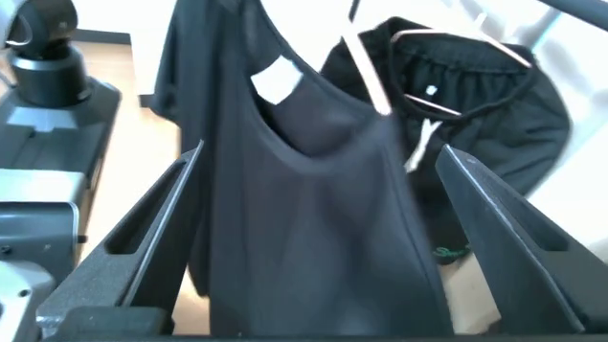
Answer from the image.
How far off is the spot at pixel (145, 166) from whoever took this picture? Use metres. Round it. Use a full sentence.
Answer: The spot at pixel (145, 166) has a depth from the camera of 1.44 metres.
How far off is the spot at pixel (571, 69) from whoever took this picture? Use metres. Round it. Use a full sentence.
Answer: The spot at pixel (571, 69) has a depth from the camera of 0.46 metres.
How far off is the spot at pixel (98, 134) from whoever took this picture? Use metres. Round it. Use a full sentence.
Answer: The spot at pixel (98, 134) has a depth from the camera of 0.44 metres.
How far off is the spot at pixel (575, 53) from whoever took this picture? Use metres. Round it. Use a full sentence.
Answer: The spot at pixel (575, 53) has a depth from the camera of 0.45 metres.
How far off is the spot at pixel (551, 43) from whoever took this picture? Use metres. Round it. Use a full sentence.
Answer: The spot at pixel (551, 43) has a depth from the camera of 0.47 metres.
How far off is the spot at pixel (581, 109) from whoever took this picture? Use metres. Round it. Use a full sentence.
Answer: The spot at pixel (581, 109) has a depth from the camera of 0.47 metres.
